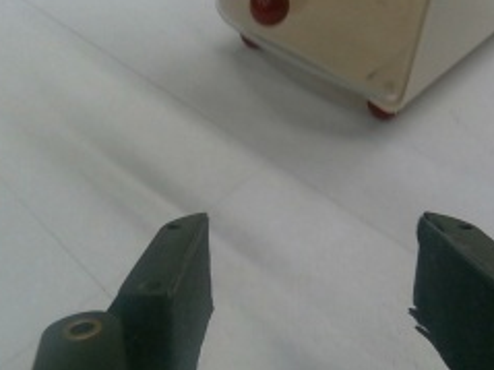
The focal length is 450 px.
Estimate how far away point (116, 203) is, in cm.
19.5
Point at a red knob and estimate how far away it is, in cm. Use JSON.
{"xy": [269, 1], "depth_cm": 18.7}
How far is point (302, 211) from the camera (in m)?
0.191
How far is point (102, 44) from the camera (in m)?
0.271
